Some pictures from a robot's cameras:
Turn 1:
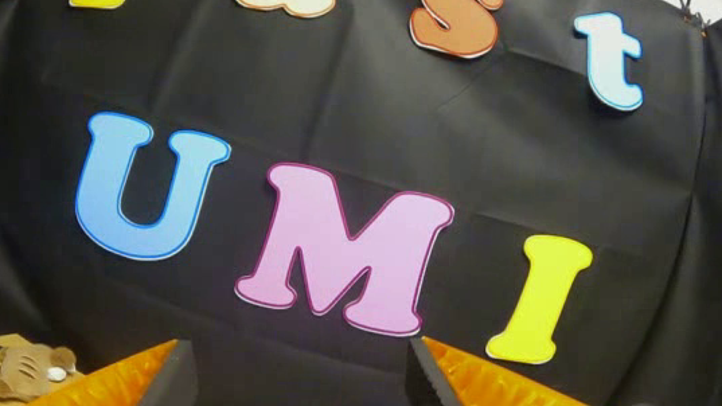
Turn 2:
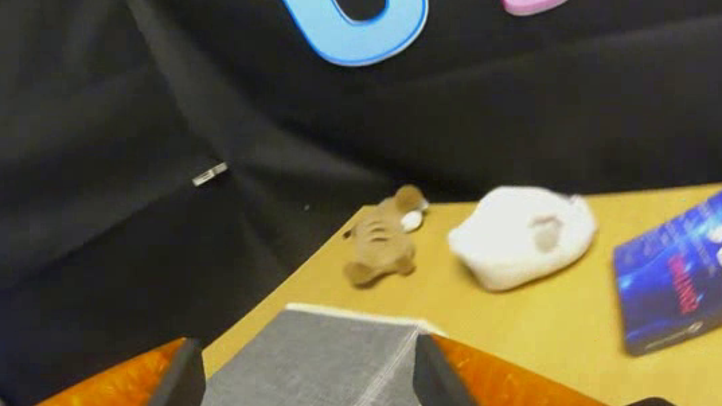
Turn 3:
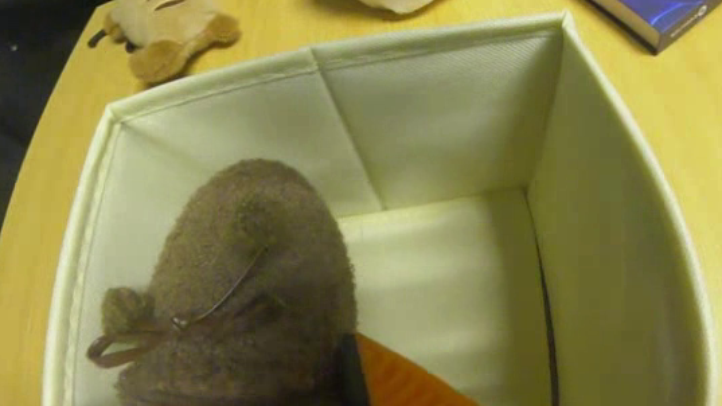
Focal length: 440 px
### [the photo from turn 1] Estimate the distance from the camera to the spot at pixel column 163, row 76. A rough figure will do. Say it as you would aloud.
thirty-four inches

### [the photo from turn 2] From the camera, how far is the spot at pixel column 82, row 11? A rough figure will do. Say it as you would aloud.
forty inches

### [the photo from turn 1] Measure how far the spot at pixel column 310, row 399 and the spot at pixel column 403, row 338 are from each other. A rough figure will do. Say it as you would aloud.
nine inches

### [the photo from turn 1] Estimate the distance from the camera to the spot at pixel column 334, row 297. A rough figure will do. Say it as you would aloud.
thirty-two inches

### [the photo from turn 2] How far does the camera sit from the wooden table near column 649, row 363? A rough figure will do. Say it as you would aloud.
fourteen inches

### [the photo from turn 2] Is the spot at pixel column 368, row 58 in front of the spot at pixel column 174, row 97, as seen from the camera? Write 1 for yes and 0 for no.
1

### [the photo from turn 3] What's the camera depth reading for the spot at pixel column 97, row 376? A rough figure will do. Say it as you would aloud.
five inches

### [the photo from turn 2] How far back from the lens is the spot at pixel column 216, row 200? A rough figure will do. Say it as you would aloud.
forty-six inches

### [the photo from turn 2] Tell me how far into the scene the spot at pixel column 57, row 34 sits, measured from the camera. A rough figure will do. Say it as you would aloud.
thirty-seven inches

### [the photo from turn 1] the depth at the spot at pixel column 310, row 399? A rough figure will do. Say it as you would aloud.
thirty-one inches

